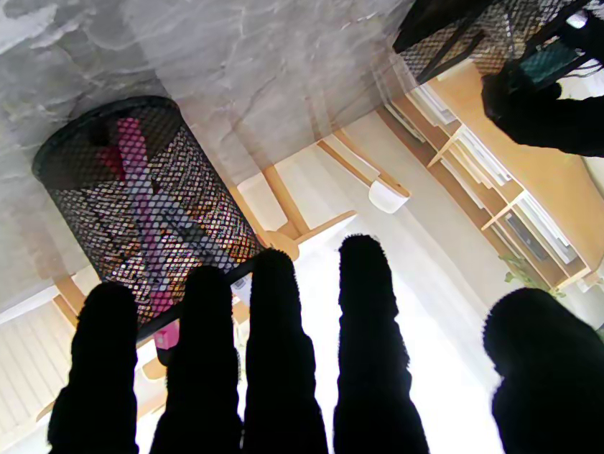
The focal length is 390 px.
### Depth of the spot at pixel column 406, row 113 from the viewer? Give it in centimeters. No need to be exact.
Maybe 58 centimeters.

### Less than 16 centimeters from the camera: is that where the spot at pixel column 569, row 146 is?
No.

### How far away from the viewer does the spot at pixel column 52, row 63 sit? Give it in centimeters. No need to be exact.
It's roughly 13 centimeters from the lens.

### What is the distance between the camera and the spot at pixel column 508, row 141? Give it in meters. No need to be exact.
The camera is 0.60 meters from the spot at pixel column 508, row 141.

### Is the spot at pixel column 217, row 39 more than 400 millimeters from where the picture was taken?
No.

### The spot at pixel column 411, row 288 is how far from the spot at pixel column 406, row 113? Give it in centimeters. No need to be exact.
Somewhere around 26 centimeters.

